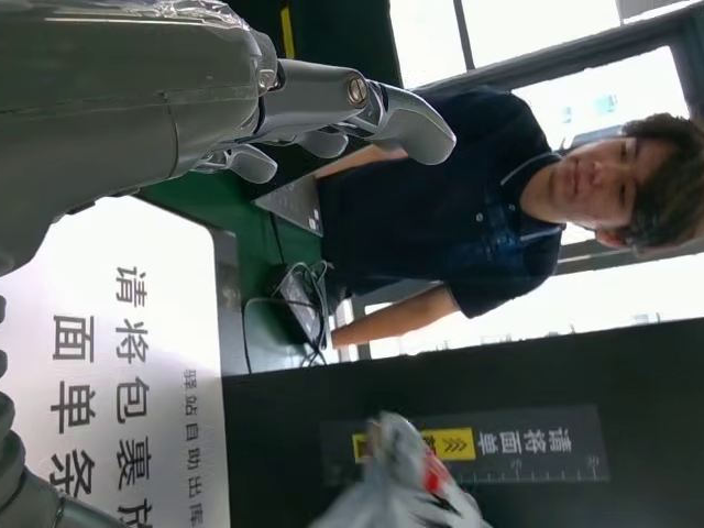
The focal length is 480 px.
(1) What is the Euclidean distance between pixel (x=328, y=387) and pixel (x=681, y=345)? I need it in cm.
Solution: 25.8 centimeters
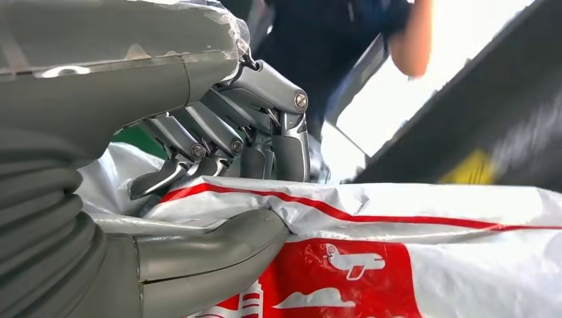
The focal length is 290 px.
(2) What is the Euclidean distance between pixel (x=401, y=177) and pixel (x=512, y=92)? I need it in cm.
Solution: 10.5 centimeters
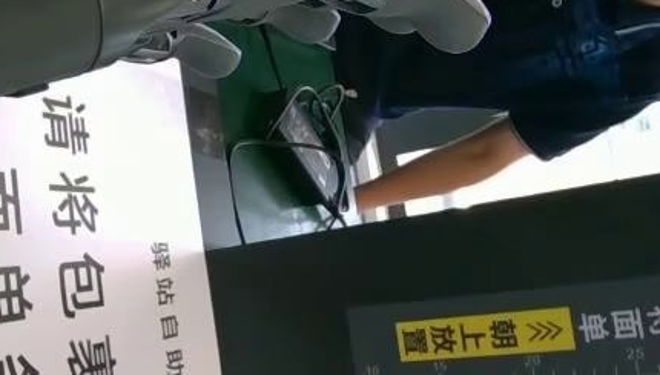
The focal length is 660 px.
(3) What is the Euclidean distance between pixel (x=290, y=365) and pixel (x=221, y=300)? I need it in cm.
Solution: 6.3 centimeters
